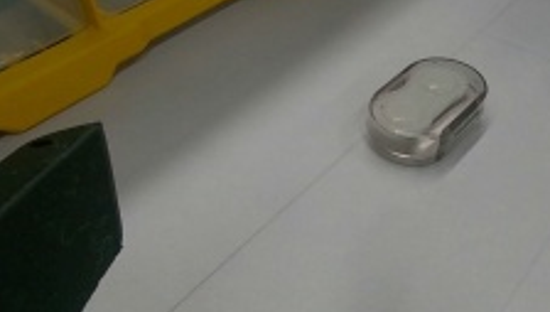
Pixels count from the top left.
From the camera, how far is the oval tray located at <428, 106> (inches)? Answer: 9.3 inches
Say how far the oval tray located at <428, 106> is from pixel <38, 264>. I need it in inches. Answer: 7.6 inches
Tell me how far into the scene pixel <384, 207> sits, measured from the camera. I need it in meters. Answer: 0.216 meters
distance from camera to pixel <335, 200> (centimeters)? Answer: 22.1 centimeters
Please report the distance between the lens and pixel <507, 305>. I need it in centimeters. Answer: 18.1 centimeters
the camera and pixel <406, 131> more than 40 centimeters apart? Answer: no
